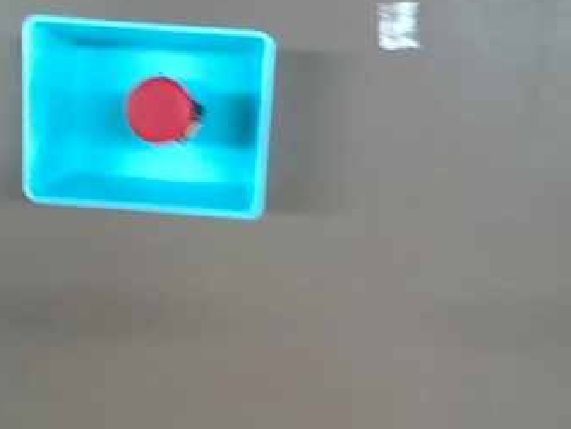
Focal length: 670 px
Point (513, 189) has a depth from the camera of 476 millimetres.
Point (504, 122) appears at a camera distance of 468 millimetres.
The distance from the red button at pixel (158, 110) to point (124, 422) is 255 millimetres.
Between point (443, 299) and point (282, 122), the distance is 173 millimetres.
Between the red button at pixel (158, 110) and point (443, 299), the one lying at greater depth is point (443, 299).
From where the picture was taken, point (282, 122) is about 463 millimetres away.
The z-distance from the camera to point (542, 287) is 489 millimetres.
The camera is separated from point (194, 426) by 500 millimetres.
